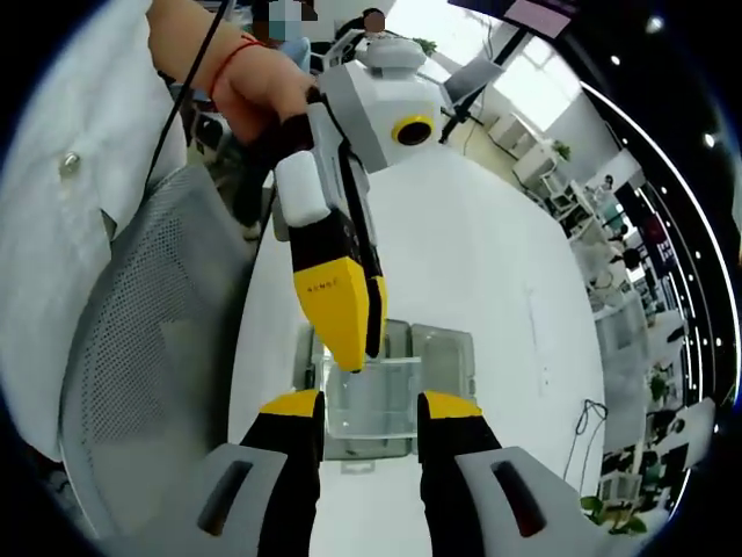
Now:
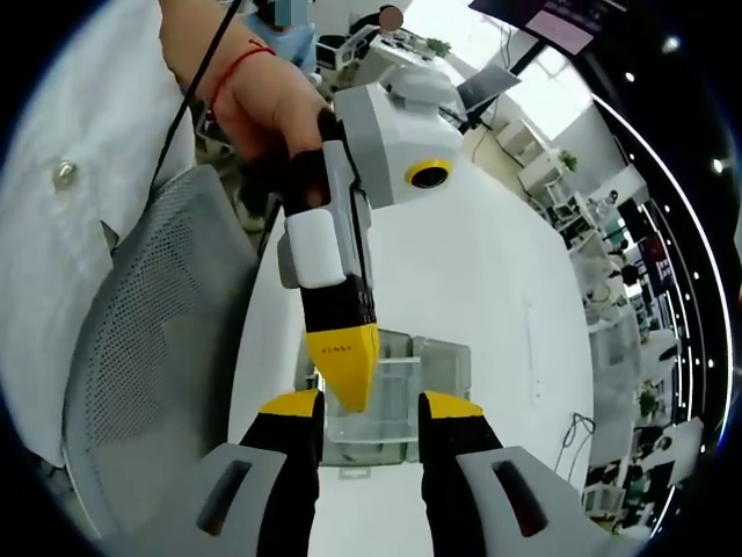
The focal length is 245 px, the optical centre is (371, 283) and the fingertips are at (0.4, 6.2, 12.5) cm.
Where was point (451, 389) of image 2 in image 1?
[454, 378]
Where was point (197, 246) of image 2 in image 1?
[192, 244]
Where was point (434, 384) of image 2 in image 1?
[436, 373]
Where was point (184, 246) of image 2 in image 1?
[179, 241]
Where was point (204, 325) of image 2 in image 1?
[202, 329]
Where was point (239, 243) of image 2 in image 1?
[233, 239]
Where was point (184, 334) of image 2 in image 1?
[183, 338]
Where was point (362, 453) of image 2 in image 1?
[365, 447]
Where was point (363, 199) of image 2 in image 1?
[359, 166]
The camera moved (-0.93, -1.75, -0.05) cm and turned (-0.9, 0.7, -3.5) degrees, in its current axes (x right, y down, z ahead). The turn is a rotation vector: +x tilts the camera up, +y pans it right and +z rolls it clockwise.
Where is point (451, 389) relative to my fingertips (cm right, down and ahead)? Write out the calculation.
Same point in image 1: (454, 378)
Lens distortion: too large to triangulate
Estimated depth ~ 31.4 cm
Right of the camera ~ 11.4 cm
Down from the camera ~ 15.1 cm
Offset = (right, down, depth) - fingertips = (11.4, 15.1, 31.4) - (0.4, 6.2, 12.5) = (11.0, 8.9, 18.9) cm
Is that point where the fingertips would close? no
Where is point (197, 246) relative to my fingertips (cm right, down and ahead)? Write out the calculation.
Same point in image 1: (192, 244)
Lens distortion: too large to triangulate
Estimated depth ~ 18.1 cm
Right of the camera ~ -15.9 cm
Down from the camera ~ -3.4 cm
Offset = (right, down, depth) - fingertips = (-15.9, -3.4, 18.1) - (0.4, 6.2, 12.5) = (-16.3, -9.6, 5.6) cm
Is that point where the fingertips would close? no
